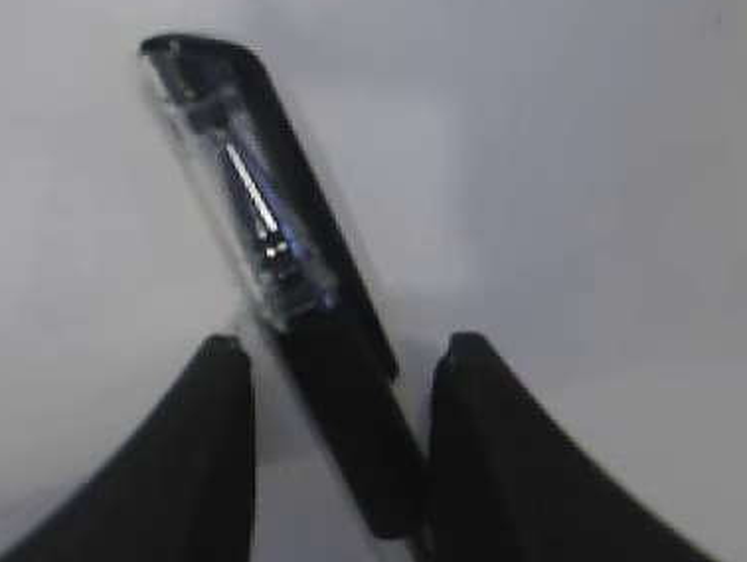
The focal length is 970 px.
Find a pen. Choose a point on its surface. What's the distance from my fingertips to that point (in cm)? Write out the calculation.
Where the fingertips would meet: pixel (336, 362), depth ≈ 12.1 cm
Pen: pixel (253, 169), depth ≈ 11.9 cm
Ahead = object depth - fingertip depth = 11.9 - 12.1 = -0.2 cm
Right of the fingertips ≈ -1.0 cm
Down from the fingertips ≈ -2.4 cm
Total distance = √(ahead² + right² + down²) = √((-0.2)² + (-1.0)² + (-2.4)²) = 2.6 cm
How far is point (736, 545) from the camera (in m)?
0.143
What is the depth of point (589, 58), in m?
0.133
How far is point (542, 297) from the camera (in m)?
0.134
